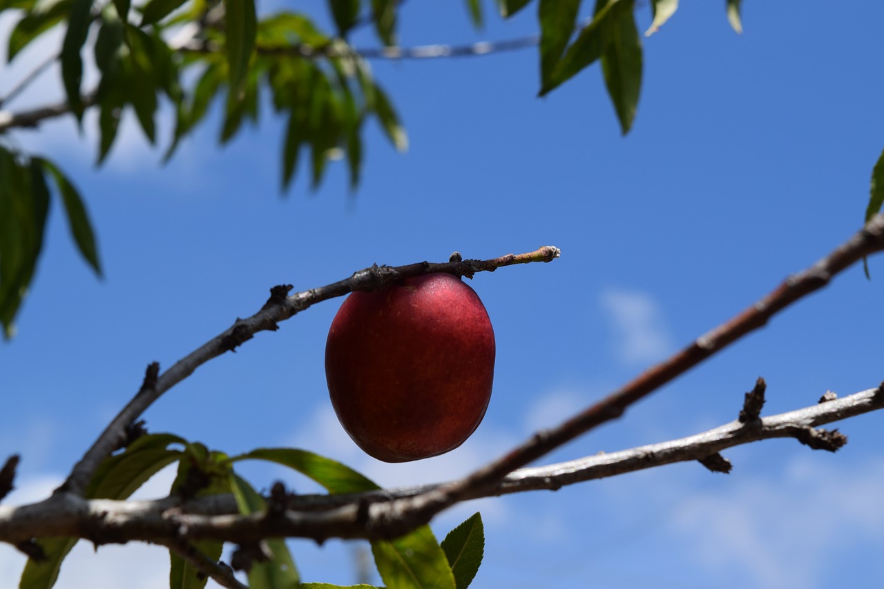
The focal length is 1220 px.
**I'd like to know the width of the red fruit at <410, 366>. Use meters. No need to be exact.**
0.06 meters

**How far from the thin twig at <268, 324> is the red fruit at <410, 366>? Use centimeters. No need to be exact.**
5 centimeters

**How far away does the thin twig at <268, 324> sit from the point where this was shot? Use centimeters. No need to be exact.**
37 centimeters

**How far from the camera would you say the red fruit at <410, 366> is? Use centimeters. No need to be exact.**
39 centimeters

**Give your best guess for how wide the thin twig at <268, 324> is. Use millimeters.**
5 millimeters

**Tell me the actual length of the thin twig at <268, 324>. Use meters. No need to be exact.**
0.16 meters

